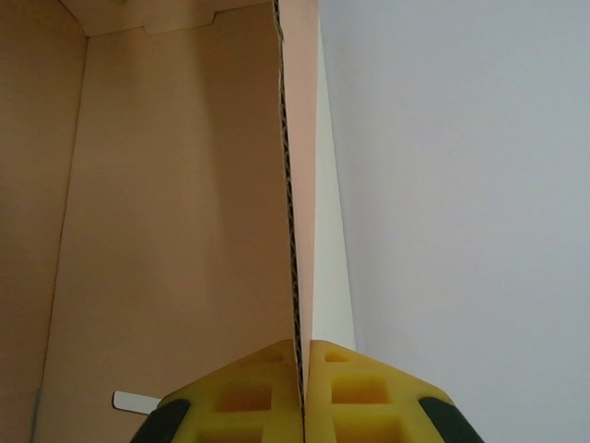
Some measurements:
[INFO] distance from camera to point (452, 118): 0.400 m
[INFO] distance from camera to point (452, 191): 0.418 m
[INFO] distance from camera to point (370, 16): 0.405 m
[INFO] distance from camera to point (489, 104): 0.381 m
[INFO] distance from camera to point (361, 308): 0.503 m
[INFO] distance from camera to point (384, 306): 0.489 m
